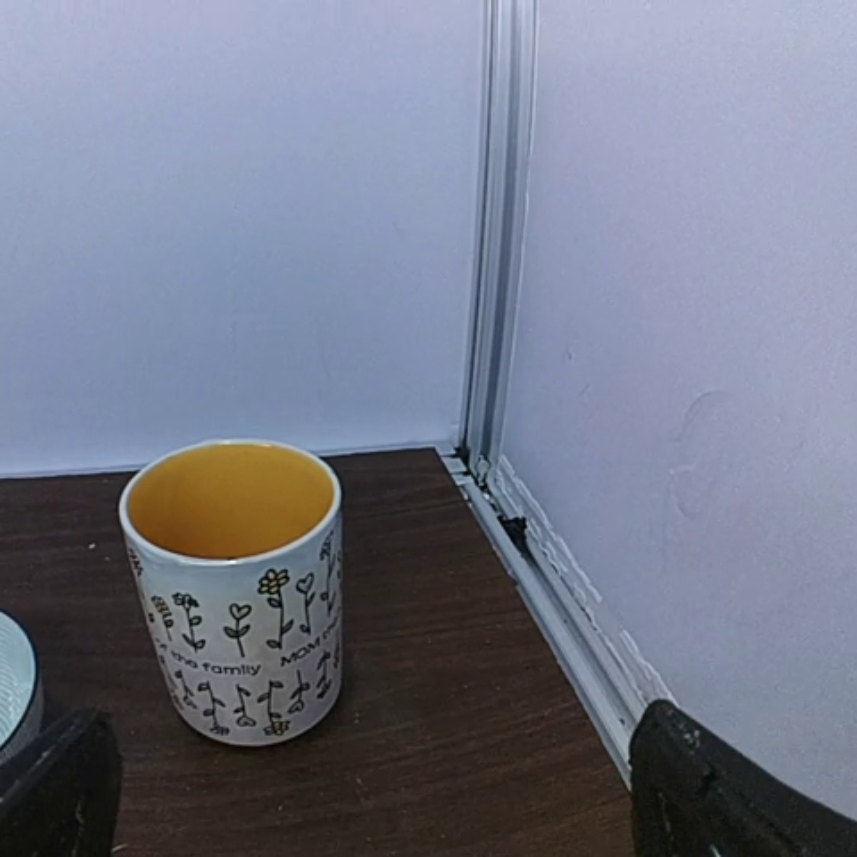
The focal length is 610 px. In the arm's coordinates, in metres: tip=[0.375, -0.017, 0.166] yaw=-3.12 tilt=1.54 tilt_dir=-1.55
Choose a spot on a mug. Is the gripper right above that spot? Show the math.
Mug: pixel (232, 590)
Going straight down, the gripper lands: below the image
Offset right in the image ≈ -0.047 m
Offset up in the image ≈ 0.097 m
Image right, in the arm's axes = (cos(yaw), sin(yaw)) = (cos(-3.12), sin(-3.12)) = (-1.000, -0.022)
Image up, in the arm's axes = (-sin(yaw), cos(yaw)) = (0.022, -1.000)
Move = offset right * image right + offset up * image up = -0.047 * (-1.000, -0.022) + 0.097 * (0.022, -1.000) = (0.049, -0.096) m
New position = tip + move = (0.375, -0.017) + (0.049, -0.096) = (0.424, -0.113) m
Length of the move = sqrt(0.049^2 + (-0.096)^2) = 0.108 m
Lined up (within 0.02 m)? 0.108 >= 0.02, so no
